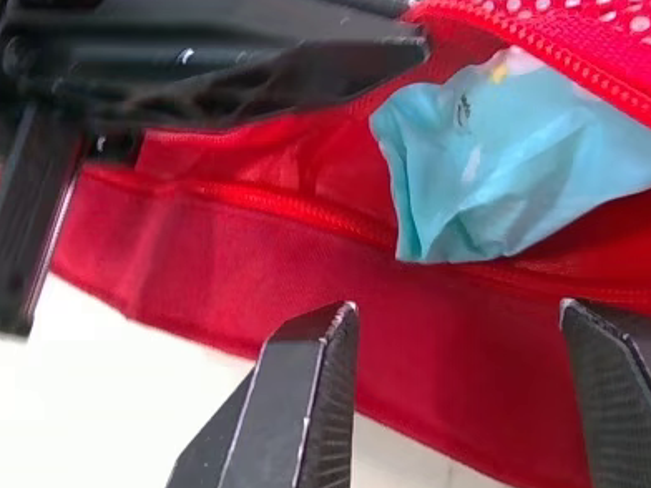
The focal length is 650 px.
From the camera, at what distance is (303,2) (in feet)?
0.353

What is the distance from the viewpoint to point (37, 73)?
12.4 cm

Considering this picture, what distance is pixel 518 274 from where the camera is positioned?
0.375ft

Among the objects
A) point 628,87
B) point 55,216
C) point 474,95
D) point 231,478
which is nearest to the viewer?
point 231,478

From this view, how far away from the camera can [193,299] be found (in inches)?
6.42

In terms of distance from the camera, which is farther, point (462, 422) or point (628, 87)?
point (462, 422)

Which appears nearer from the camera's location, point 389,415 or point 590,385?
point 590,385

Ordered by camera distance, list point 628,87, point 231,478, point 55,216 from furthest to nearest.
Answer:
1. point 55,216
2. point 628,87
3. point 231,478

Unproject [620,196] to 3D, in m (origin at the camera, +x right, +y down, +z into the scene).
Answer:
(0.045, -0.007, 0.095)

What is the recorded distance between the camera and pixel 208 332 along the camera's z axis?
0.164 metres

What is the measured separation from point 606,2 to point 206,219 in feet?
0.336

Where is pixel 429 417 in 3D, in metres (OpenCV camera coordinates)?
(0.021, 0.034, 0.125)

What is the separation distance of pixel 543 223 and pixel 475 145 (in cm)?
1.6

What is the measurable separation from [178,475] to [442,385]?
7.3cm

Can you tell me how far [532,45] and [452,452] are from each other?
74 millimetres

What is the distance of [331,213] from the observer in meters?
0.133

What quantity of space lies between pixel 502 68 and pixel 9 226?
9.8 cm

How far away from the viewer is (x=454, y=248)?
10.9 cm

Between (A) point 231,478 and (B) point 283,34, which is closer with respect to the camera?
(A) point 231,478

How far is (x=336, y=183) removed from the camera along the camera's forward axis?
0.452 ft

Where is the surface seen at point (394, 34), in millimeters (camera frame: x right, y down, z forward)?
(11, -34, 107)

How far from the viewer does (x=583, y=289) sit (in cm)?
10.5
